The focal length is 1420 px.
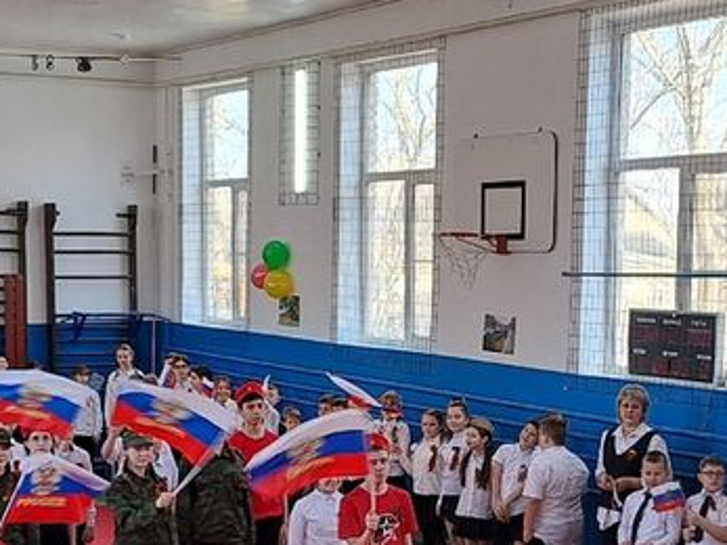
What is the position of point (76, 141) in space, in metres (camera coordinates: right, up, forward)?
(-3.58, 1.63, 17.74)

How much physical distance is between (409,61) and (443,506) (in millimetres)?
4422

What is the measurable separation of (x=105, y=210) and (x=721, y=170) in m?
9.35

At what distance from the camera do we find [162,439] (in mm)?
8267

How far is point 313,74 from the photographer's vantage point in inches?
595

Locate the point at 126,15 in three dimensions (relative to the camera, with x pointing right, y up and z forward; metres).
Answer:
(-2.42, 2.60, 14.68)

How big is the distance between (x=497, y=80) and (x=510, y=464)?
11.4 feet

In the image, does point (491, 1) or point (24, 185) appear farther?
point (24, 185)

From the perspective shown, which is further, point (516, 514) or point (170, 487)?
point (516, 514)

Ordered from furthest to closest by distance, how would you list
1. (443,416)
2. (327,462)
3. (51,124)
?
1. (51,124)
2. (443,416)
3. (327,462)

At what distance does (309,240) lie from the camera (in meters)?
15.0

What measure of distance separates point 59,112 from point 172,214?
187cm

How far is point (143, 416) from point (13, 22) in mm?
8086

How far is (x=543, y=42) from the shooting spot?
12.1 metres

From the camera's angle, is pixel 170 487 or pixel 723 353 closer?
pixel 170 487

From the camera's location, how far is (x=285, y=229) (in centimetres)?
1547

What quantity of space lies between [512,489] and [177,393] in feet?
11.7

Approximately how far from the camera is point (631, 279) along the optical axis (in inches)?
443

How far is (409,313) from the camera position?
13.8 metres

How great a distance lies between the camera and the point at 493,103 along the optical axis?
12572 mm

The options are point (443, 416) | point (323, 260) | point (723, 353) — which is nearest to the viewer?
point (723, 353)

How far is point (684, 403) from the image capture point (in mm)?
10681

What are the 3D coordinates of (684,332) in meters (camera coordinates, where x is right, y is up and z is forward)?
(2.37, -0.45, 10.72)
